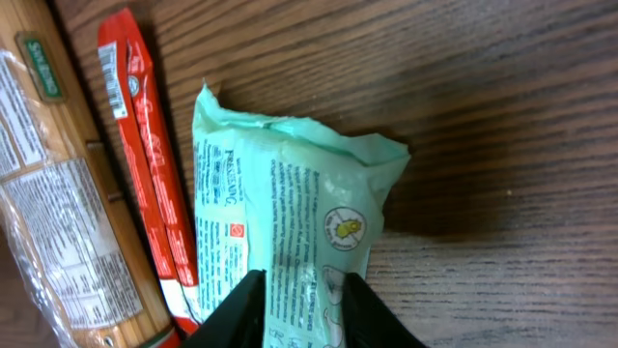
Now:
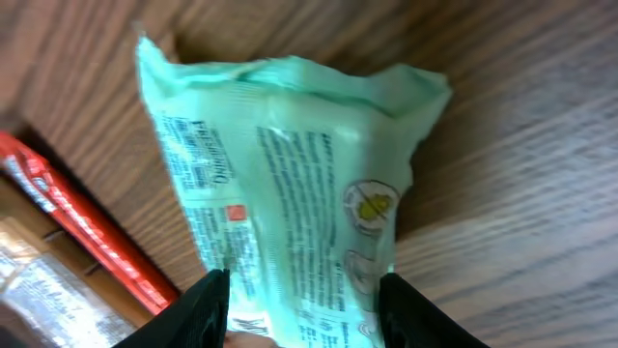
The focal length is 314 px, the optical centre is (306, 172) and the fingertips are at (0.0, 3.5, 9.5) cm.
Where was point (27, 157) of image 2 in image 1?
[134, 52]
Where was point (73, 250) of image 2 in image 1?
[107, 170]
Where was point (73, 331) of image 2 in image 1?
[66, 255]
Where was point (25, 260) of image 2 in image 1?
[58, 156]
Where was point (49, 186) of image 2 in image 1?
[140, 89]
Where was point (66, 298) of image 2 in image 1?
[78, 215]
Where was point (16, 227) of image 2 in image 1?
[66, 119]
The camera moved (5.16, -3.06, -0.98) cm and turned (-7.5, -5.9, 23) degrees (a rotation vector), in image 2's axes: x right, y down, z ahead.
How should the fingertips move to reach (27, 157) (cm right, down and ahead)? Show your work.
In image 1: (134, 52)
Lens distortion: small
Corrected for the turn = (134, 52) rotated by (7.5, 5.9, -23) degrees = (127, 83)
Disparity in x = 127 - 27 = 100 px
Pixels from centre = 127 - 306 = -179 px
Depth = (focal length * move right - pixels from centre * move ahead) / disparity = (314 * 5.16 - (-179) * (-0.98)) / 100 = (1620.24 - 175.42) / 100 = 1444.82 / 100 = 14.4 cm
Right of the camera ≈ -13.0 cm
Down from the camera ≈ -0.7 cm
From the fingertips = (right, down, depth) - fingertips = (-13.0, -0.7, 14.4) - (0.0, 3.5, 9.5) = (-13.0, -4.2, 4.9) cm
Would the fingertips close on that exact spot? no
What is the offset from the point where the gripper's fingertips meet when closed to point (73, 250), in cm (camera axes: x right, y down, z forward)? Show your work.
In image 1: (107, 170)
Lens distortion: small
Corrected for the turn = (107, 170) rotated by (7.5, 5.9, -23) degrees = (156, 198)
Disparity in x = 156 - 73 = 83 px
Pixels from centre = 156 - 306 = -150 px
Depth = (focal length * move right - pixels from centre * move ahead) / disparity = (314 * 5.16 - (-150) * (-0.98)) / 83 = (1620.24 - 147) / 83 = 1473.24 / 83 = 17.7 cm
Right of the camera ≈ -13.3 cm
Down from the camera ≈ 4.5 cm
From the fingertips = (right, down, depth) - fingertips = (-13.3, 4.5, 17.7) - (0.0, 3.5, 9.5) = (-13.3, 1.0, 8.2) cm
Would the fingertips close on that exact spot? no
